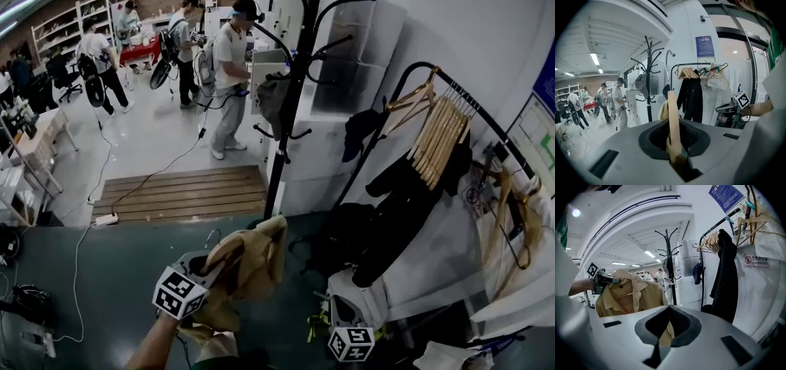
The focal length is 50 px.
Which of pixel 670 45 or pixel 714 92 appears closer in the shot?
pixel 714 92

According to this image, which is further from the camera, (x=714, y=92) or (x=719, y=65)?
(x=714, y=92)

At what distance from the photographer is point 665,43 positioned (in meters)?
1.127

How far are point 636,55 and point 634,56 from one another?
247 millimetres

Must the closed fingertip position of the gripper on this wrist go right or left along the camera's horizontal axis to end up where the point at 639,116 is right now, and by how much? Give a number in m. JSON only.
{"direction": "left", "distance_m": 0.721}

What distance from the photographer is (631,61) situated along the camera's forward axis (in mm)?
2264

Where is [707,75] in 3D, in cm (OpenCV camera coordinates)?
(54.9, -26.4, 72.5)

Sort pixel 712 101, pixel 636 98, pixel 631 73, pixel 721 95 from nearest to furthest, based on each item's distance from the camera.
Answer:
pixel 721 95 < pixel 712 101 < pixel 636 98 < pixel 631 73

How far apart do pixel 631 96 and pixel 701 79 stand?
142.4 cm

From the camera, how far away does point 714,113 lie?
2.554ft

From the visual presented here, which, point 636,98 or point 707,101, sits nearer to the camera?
point 707,101

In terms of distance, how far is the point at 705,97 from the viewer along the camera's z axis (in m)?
0.876

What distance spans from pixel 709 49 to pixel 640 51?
7.231 feet

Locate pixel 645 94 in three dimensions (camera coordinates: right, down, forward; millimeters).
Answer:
(-268, 24, 546)

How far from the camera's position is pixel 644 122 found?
1020mm

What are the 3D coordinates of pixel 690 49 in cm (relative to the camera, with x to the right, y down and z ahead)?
(37.6, -81.9, 84.8)

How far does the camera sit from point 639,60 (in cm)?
184.1

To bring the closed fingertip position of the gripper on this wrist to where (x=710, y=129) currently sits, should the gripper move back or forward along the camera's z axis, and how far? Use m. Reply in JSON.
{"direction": "back", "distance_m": 0.057}

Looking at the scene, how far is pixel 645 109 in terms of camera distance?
880mm

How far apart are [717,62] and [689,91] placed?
0.682 metres

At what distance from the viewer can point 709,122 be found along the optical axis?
33.47 inches

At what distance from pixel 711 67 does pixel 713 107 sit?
0.661 m

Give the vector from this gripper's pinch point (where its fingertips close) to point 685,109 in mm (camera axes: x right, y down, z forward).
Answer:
(227, 238, 743)

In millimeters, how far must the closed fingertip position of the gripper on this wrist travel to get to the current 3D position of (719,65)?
814

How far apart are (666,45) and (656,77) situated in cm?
92.4

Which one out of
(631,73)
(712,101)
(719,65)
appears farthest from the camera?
(631,73)

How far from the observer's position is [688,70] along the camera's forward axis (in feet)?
2.332
